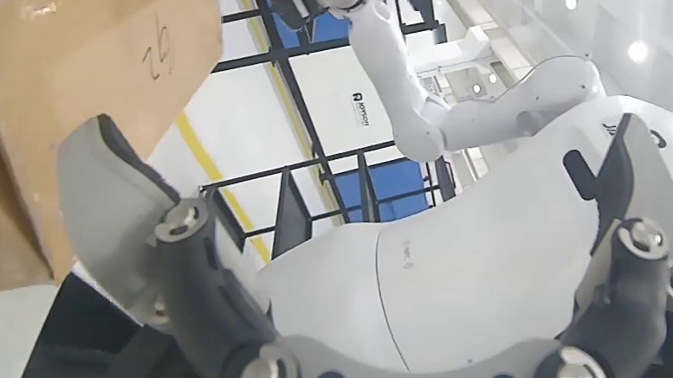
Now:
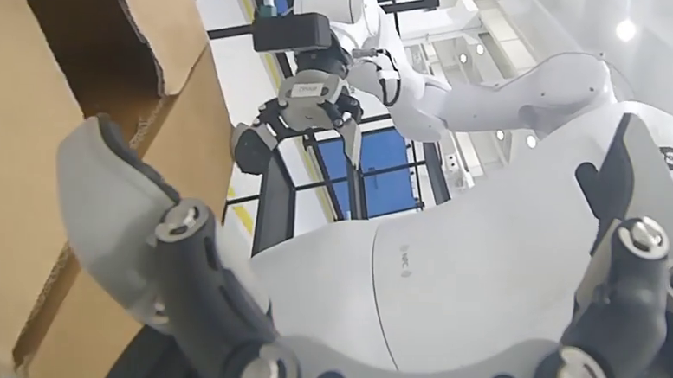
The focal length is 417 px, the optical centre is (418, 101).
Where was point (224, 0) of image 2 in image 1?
[238, 34]
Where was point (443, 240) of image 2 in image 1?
[442, 235]
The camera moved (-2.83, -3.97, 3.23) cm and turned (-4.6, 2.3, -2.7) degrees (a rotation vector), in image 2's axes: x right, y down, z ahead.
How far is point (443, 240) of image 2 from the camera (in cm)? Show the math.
Match in image 1: (442, 235)
Lens distortion: small
With the camera's turn undone = (442, 235) rotated by (4.6, -2.3, 2.7) degrees = (419, 199)
Shift in y = 199 - 240 = -41 px
Pixels from centre = 199 - 101 = 98 px
Depth = (focal length * move down - pixels from centre * move ahead) / shift = (417 * (-3.97) - 98 * 3.23) / (-41) = (-1655.49 - 316.54) / (-41) = -1972.03 / (-41) = 48.1 cm
